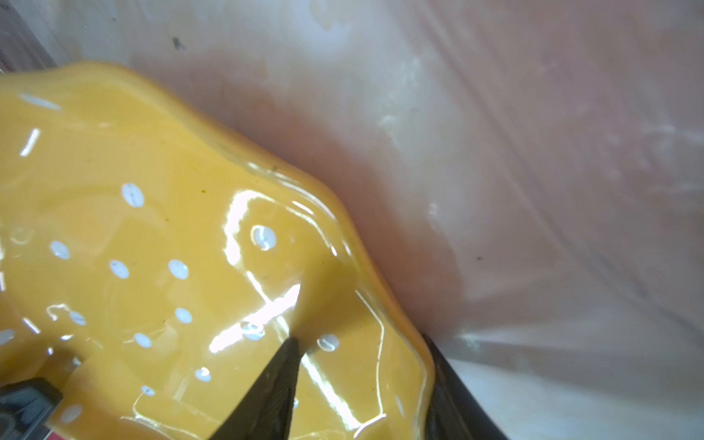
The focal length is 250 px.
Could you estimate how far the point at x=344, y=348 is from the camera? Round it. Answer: It's roughly 8 cm from the lens.
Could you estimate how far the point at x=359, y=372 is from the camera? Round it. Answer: It's roughly 9 cm from the lens.
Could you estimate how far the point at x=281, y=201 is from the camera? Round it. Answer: It's roughly 7 cm from the lens.
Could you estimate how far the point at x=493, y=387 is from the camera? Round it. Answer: It's roughly 9 cm from the lens.
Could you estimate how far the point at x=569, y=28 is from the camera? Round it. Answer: It's roughly 4 cm from the lens.
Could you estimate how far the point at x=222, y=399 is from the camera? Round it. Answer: It's roughly 12 cm from the lens.
